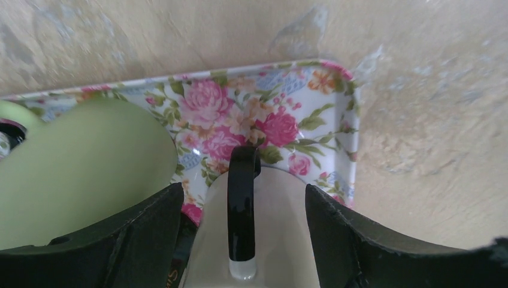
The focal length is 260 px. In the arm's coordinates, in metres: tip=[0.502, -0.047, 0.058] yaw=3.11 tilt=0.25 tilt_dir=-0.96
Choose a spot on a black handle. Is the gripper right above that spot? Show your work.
Black handle: pixel (245, 163)
Going straight down, the gripper lands at: (244, 188)
Offset right in the image ≈ 0.003 m
Offset up in the image ≈ 0.028 m
Image right, in the arm's axes = (cos(yaw), sin(yaw)) = (cos(3.11), sin(3.11)) = (-1.000, 0.032)
Image up, in the arm's axes = (-sin(yaw), cos(yaw)) = (-0.032, -1.000)
Move = offset right · image right + offset up · image up = 0.003 · (-1.000, 0.032) + 0.028 · (-0.032, -1.000) = (-0.004, -0.028) m
Goal = tip + move = (0.502, -0.047) + (-0.004, -0.028) = (0.498, -0.075) m
Distance to move = √((-0.004)² + (-0.028)²) = 0.028 m
Lined up (within 0.02 m)? 0.028 ≥ 0.02, so no
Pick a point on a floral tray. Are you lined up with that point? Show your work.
Floral tray: pixel (281, 107)
Going straight down, the gripper lands at: (244, 188)
Offset right in the image ≈ 0.016 m
Offset up in the image ≈ 0.034 m
Image right, in the arm's axes = (cos(yaw), sin(yaw)) = (cos(3.11), sin(3.11)) = (-1.000, 0.032)
Image up, in the arm's axes = (-sin(yaw), cos(yaw)) = (-0.032, -1.000)
Move = offset right · image right + offset up · image up = 0.016 · (-1.000, 0.032) + 0.034 · (-0.032, -1.000) = (-0.017, -0.033) m
Goal = tip + move = (0.502, -0.047) + (-0.017, -0.033) = (0.485, -0.080) m
Distance to move = √((-0.017)² + (-0.033)²) = 0.037 m
Lined up (within 0.02 m)? 0.037 ≥ 0.02, so no
